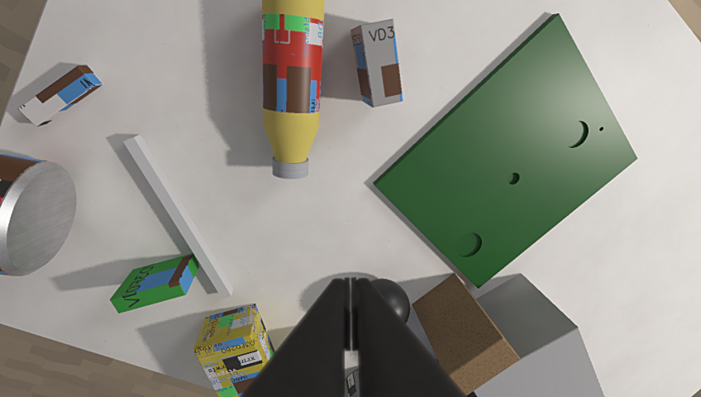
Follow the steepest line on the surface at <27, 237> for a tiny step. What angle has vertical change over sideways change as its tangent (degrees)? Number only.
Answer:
90
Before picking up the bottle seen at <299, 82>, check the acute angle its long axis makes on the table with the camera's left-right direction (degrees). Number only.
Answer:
85
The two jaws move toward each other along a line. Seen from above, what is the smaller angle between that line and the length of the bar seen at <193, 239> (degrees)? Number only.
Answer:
72
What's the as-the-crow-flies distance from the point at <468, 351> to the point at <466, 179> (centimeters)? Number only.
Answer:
16
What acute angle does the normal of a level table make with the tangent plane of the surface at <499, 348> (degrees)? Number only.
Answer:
90
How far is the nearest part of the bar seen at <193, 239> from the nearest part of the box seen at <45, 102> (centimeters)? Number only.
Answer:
4
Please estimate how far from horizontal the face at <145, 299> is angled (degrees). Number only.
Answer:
0
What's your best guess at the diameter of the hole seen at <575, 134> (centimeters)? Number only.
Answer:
3
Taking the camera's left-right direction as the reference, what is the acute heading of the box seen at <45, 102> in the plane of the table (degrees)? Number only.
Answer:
31
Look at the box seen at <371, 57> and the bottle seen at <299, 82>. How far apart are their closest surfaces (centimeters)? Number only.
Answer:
2
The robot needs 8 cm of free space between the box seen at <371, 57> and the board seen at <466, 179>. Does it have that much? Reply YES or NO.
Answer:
NO
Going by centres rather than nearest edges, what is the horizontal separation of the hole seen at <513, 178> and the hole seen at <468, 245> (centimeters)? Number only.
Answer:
8
